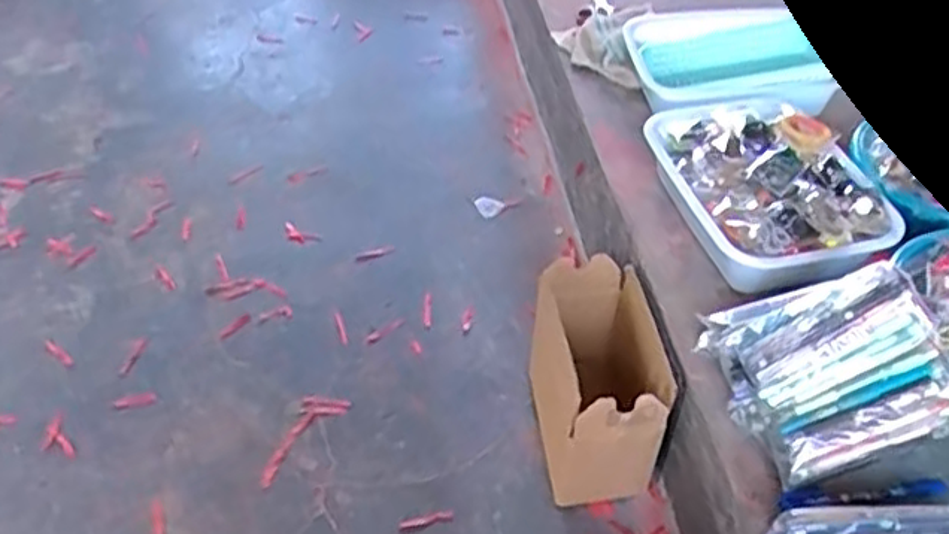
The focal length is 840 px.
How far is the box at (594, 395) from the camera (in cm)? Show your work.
Edges: (565, 257), (606, 502)
Real span ≈ 28.0 cm
Apparent span = √((606 - 565)² + (502 - 257)²) = 248 px
Distance from the camera = focal length × real span / apparent span = 840 × 28.0 / 248 = 94.8 cm
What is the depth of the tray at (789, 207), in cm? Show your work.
Edges: (718, 102), (832, 278)
Real span ≈ 24.3 cm
Apparent span = √((832 - 718)² + (278 - 102)²) = 210 px
Distance from the camera = focal length × real span / apparent span = 840 × 24.3 / 210 = 97.2 cm
